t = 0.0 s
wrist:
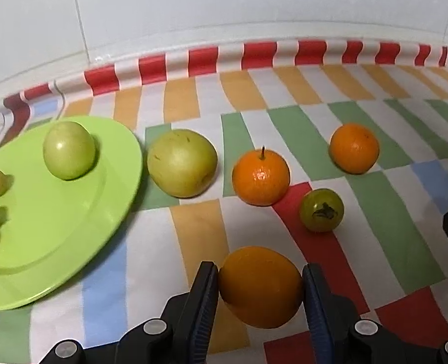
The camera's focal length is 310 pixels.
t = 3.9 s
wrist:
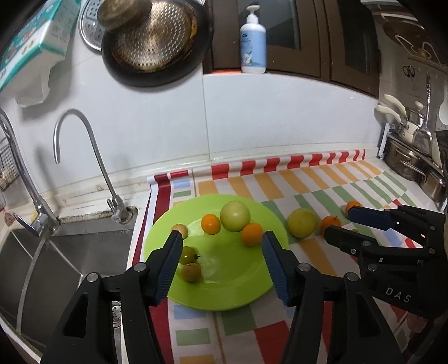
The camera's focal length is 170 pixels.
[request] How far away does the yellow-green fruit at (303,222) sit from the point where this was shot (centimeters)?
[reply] about 23.8 cm
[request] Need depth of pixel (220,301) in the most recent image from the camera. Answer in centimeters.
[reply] about 17.3 cm
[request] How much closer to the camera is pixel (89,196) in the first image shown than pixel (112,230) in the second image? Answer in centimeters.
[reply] 8.8 cm
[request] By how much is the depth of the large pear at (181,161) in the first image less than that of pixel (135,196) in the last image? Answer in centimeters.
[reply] 18.9 cm
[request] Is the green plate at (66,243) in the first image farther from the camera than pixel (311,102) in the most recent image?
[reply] nope
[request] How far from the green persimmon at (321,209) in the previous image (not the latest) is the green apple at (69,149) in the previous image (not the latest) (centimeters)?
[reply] about 20.2 cm
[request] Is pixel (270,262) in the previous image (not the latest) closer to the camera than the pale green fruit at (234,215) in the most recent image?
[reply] yep
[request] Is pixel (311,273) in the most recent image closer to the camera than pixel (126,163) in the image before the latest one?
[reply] yep
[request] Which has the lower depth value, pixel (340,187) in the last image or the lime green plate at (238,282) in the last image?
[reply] the lime green plate at (238,282) in the last image
